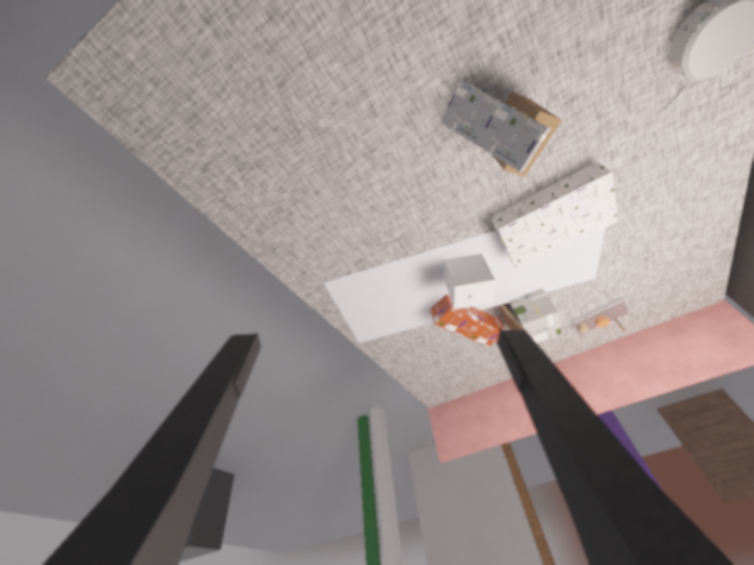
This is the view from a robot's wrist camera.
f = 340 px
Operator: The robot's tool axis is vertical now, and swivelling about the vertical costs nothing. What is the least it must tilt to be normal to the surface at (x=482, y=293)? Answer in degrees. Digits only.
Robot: 0
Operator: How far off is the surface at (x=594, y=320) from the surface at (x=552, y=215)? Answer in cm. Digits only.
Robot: 39.8
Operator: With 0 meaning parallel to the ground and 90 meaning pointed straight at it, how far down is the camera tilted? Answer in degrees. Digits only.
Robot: 47
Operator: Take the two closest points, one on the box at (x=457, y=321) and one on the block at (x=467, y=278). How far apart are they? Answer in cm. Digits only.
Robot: 3.6
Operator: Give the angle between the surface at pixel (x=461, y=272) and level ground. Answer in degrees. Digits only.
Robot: 90
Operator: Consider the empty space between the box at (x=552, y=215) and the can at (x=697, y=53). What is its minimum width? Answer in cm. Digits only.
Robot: 13.0
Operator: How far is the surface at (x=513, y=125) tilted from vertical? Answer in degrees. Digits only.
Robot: 40
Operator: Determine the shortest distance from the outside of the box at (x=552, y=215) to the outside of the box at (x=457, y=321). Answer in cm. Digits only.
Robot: 13.6
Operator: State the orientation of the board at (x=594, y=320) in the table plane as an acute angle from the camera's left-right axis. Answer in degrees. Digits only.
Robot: 38
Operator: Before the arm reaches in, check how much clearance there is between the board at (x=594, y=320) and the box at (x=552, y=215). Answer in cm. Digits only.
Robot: 28.2
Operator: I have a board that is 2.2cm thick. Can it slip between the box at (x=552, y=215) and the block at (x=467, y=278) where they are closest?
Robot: yes
